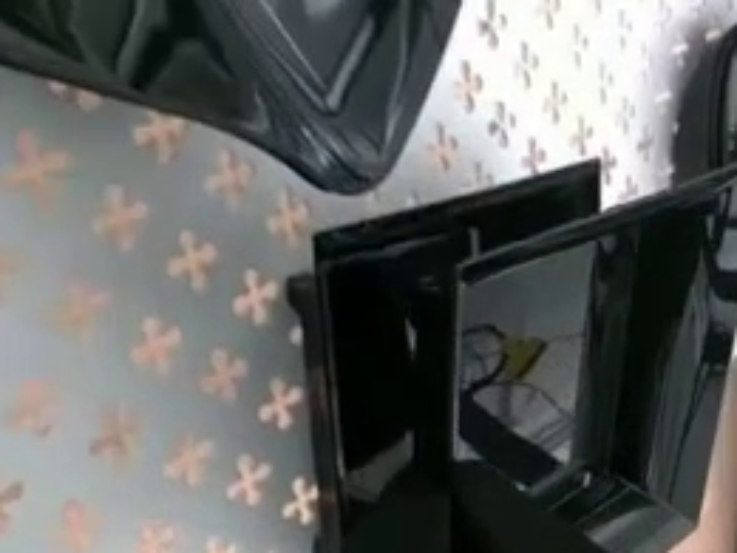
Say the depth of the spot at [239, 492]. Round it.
approximately 5 in
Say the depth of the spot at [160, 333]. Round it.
approximately 4 in
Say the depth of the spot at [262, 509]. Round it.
approximately 5 in
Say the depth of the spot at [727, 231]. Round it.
approximately 6 in
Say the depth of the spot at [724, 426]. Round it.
approximately 24 in
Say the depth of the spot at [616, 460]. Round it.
approximately 6 in
